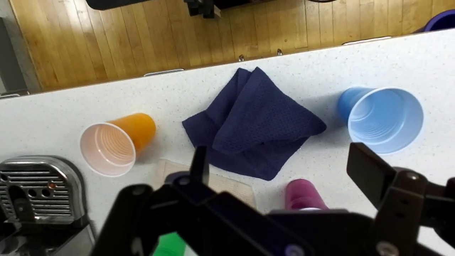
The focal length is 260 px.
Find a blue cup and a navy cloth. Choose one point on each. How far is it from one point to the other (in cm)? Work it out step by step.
Blue cup: at (385, 120), depth ~ 39.8 cm
Navy cloth: at (260, 124), depth ~ 41.8 cm
Gap in the image plane ~ 18.9 cm
Depth gap = 41.8 - 39.8 = 2.0 cm
Total distance = sqrt(gap in the image plane**2 + depth gap**2) = sqrt(18.9**2 + 2.0**2) = 19.0 cm
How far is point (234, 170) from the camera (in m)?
0.471
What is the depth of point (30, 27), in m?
1.367
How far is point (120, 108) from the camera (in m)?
0.503
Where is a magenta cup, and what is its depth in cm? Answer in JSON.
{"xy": [304, 195], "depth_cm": 44.2}
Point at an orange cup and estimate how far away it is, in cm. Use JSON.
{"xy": [117, 143], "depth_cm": 46.6}
